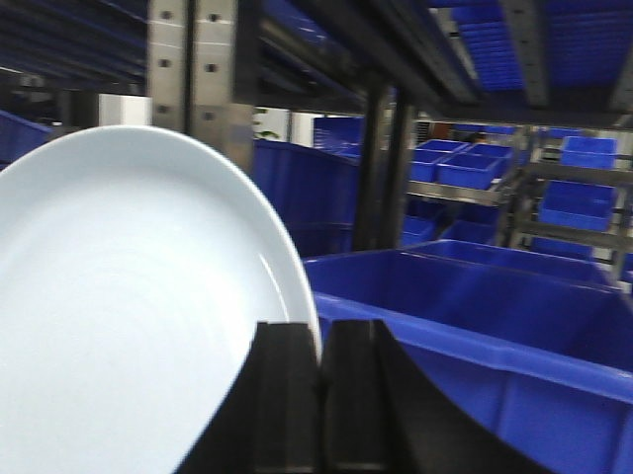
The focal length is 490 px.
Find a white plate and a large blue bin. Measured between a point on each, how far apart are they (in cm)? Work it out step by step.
White plate: at (145, 256), depth: about 20.2 cm
Large blue bin: at (309, 185), depth: about 97.4 cm
Gap in the image plane: about 10.2 cm
Depth gap = 97.4 - 20.2 = 77.2 cm
Total distance = sqrt(gap in the image plane^2 + depth gap^2) = sqrt(10.2^2 + 77.2^2) = 77.9 cm
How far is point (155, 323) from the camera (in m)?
0.197
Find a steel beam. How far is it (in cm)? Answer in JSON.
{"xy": [524, 15], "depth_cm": 57.9}
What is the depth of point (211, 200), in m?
0.195
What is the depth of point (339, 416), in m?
0.083
